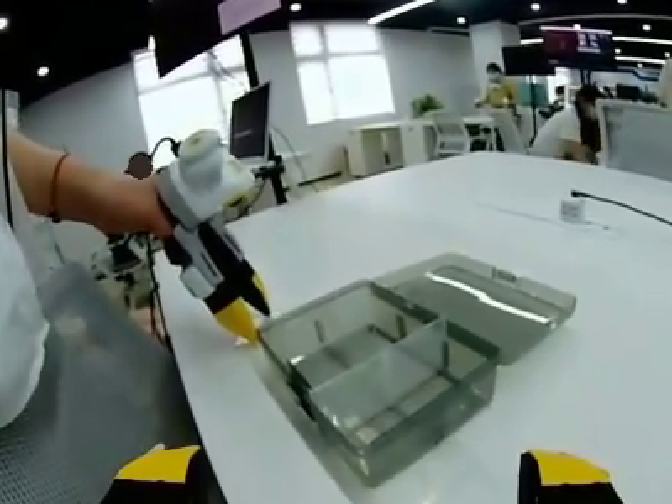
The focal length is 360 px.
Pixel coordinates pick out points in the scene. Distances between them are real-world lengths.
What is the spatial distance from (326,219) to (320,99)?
5.016m

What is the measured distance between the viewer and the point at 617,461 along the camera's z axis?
139 millimetres

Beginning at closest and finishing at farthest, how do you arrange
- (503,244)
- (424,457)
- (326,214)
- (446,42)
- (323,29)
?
(424,457), (503,244), (326,214), (323,29), (446,42)

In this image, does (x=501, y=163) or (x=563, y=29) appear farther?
(x=563, y=29)

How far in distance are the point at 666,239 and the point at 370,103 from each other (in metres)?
5.683

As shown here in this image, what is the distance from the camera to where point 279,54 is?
4772 millimetres

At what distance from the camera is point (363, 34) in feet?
16.950

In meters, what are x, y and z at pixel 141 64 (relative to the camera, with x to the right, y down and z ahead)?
(-2.758, -2.722, 3.985)

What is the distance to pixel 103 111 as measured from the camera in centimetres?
390.1

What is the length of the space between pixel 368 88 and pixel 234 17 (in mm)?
5102

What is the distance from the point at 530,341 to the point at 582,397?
62 millimetres

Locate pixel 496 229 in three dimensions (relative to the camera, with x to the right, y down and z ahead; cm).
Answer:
(25.2, -4.1, 52.3)

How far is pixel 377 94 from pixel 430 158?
2274 mm

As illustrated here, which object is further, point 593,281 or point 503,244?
point 503,244

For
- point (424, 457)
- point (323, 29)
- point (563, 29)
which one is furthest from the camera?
point (323, 29)

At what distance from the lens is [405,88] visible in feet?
18.561

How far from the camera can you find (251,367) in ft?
1.049

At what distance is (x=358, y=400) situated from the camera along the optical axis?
22.6 centimetres

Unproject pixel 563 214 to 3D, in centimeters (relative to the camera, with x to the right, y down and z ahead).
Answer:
(36.4, -7.2, 48.9)

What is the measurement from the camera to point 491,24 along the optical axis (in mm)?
4682

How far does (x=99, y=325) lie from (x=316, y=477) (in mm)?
247

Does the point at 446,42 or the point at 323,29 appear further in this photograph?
the point at 446,42

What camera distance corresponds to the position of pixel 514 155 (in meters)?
1.146
